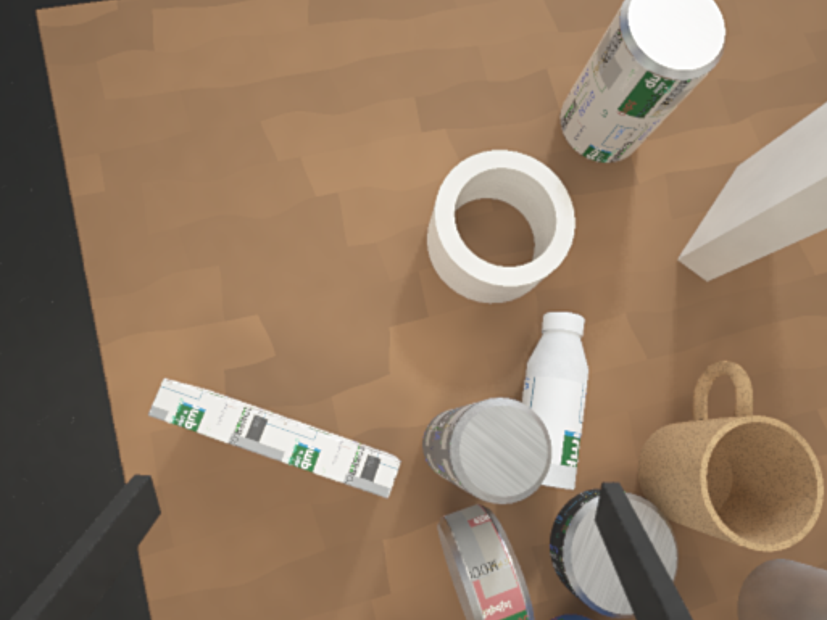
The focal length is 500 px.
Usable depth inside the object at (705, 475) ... 7.3 centimetres
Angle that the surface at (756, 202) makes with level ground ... 90°
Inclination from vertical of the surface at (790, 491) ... 1°
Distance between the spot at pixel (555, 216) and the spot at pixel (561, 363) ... 10.8 centimetres
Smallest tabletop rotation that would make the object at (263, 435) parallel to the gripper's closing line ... 18°
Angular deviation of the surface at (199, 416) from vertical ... 90°
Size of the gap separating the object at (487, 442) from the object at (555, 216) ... 8.8 centimetres
